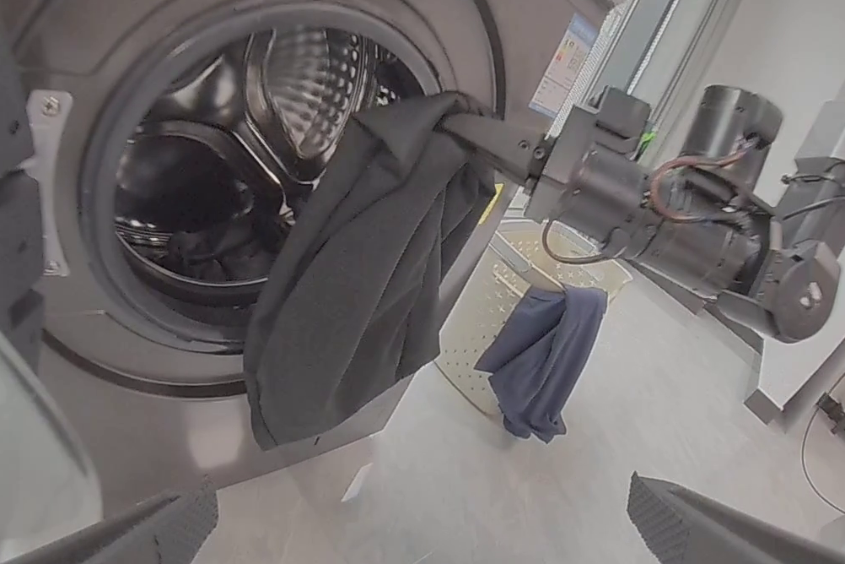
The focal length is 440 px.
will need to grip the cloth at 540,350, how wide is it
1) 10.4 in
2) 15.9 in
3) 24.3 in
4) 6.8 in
4
